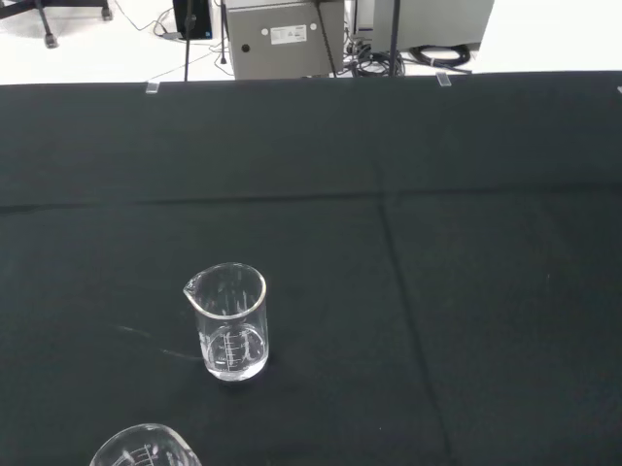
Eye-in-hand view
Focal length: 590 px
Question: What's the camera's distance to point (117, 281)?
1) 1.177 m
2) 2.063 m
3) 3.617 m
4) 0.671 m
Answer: 4)

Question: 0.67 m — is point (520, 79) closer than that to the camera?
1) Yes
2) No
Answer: 2)

